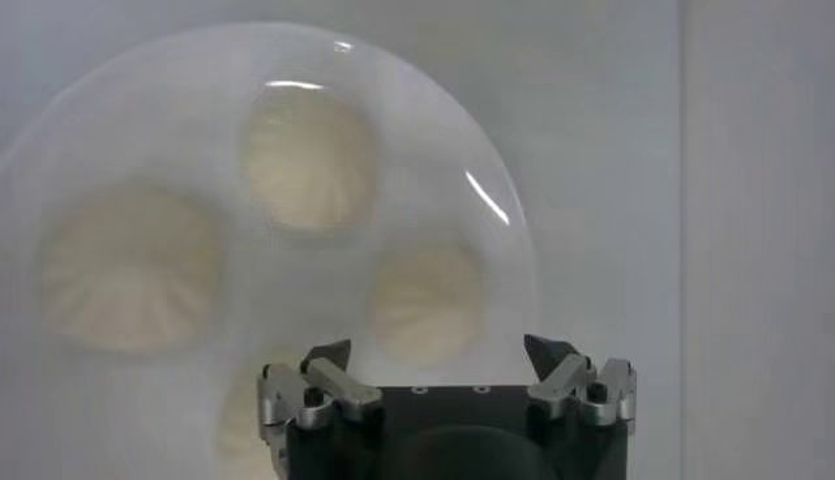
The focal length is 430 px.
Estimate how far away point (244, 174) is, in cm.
25.2
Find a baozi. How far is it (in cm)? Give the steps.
Position in the image: (431, 303)
Opposite edges: (428, 245), (428, 365)
Apparent span = 365 - 245 = 120 px
Actual span: about 8.2 cm
Depth = focal length * actual span / apparent span = 430 * 8.2 / 120 = 29.4 cm
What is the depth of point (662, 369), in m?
0.40
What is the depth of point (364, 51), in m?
0.27
